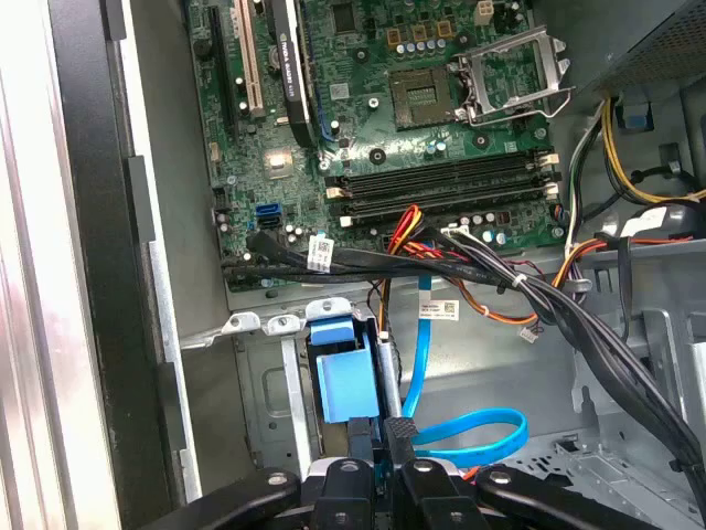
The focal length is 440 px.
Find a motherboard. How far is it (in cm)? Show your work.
Pixel: (351, 110)
Opposite edges: (205, 131), (548, 131)
Apparent size = 548 - 205 = 343 px
Real size ≈ 24.5 cm
Depth = focal length · real size / apparent size = 440 · 24.5 / 343 = 31.4 cm
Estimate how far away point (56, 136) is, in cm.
32.9
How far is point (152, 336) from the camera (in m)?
0.156
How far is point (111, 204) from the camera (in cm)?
15.3
